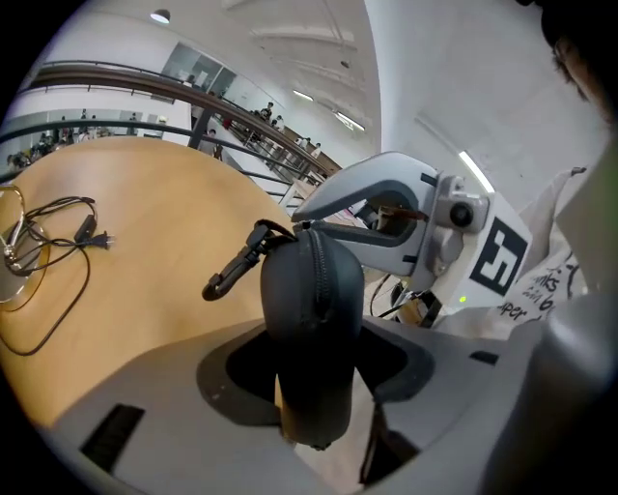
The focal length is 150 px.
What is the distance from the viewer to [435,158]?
110.30 inches

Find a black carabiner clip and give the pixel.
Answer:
[233,272]

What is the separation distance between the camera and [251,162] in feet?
10.198

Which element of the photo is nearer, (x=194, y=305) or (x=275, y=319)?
(x=275, y=319)

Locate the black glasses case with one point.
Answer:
(311,320)

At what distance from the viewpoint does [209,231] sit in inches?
12.25

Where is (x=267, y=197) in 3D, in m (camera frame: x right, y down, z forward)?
(-0.199, -0.233, 0.645)

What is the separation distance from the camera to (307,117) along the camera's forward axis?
440.3 cm

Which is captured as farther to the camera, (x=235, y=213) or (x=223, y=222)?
(x=235, y=213)

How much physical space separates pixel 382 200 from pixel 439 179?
4.9 centimetres

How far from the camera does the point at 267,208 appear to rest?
580 mm

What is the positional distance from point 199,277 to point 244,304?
3.94 inches

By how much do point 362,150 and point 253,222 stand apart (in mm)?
5716

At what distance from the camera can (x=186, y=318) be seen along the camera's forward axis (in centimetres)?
17.4

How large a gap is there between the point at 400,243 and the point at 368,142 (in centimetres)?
596.3

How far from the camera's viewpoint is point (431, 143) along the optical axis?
2503 millimetres

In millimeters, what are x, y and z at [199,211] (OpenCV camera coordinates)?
(-294, -96, 325)

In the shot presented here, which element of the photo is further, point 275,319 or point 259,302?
point 259,302

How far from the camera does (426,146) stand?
2732 millimetres
